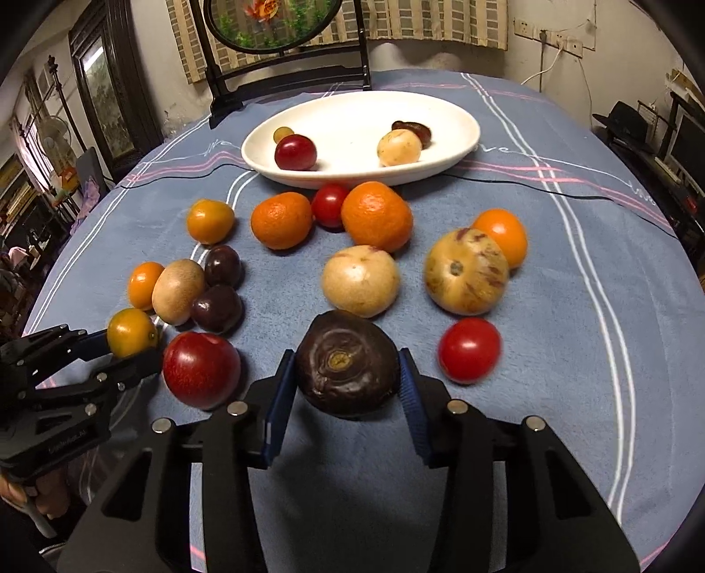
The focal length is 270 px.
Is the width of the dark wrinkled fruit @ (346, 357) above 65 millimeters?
No
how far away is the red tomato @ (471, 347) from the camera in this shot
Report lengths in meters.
0.104 meters
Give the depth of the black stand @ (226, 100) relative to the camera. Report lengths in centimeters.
47.5 centimeters
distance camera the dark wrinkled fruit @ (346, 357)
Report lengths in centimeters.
10.6 centimeters
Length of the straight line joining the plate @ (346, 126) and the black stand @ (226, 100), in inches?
16.0 inches
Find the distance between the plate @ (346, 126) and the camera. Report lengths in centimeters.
30.2 centimeters
